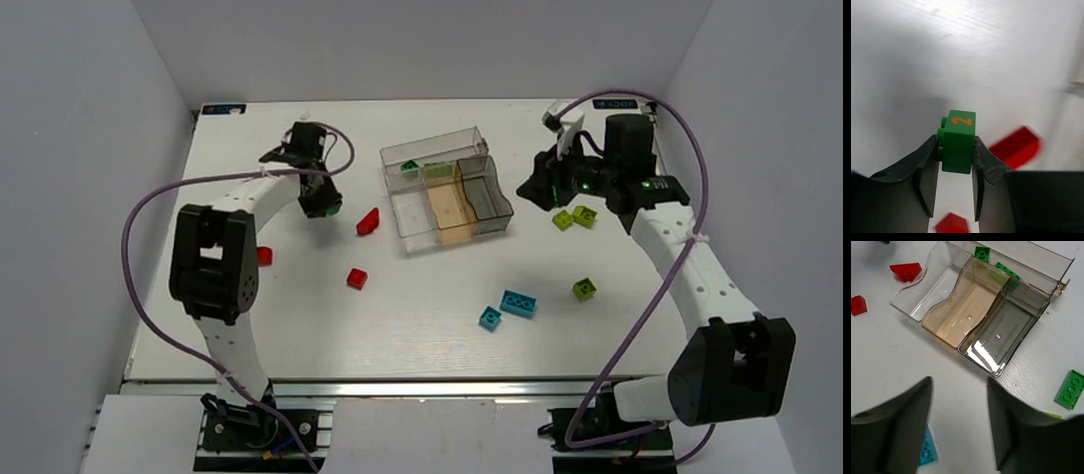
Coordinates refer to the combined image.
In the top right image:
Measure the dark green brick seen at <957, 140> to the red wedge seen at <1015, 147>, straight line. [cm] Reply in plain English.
The real-world distance between the dark green brick seen at <957, 140> and the red wedge seen at <1015, 147> is approximately 9.6 centimeters.
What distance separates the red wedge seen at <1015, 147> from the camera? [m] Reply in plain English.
The distance from the camera to the red wedge seen at <1015, 147> is 0.195 meters.
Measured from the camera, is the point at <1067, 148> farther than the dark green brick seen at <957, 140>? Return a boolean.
True
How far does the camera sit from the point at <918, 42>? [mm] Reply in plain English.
In camera coordinates, the point at <918, 42> has a depth of 150 millimeters.
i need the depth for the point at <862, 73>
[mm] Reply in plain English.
Looking through the camera, the point at <862, 73> is about 150 millimeters away.
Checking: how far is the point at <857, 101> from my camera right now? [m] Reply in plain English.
Looking through the camera, the point at <857, 101> is about 0.158 meters away.
